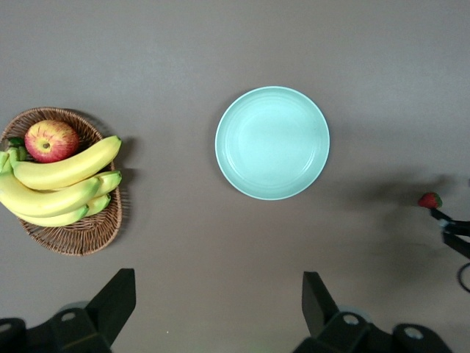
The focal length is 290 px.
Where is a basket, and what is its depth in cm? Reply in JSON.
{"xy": [90, 234], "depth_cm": 55.8}
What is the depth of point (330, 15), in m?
0.461
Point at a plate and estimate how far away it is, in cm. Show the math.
Pixel: (273, 134)
Edges: (215, 143), (329, 143)
Apparent size = 329 - 215 = 114 px
Actual size ≈ 19.7 cm
Depth = focal length * actual size / apparent size = 290 * 19.7 / 114 = 50.1 cm
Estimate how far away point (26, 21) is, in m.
0.474
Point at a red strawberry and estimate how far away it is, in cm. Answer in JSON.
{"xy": [429, 200], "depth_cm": 51.6}
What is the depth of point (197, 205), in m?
0.553
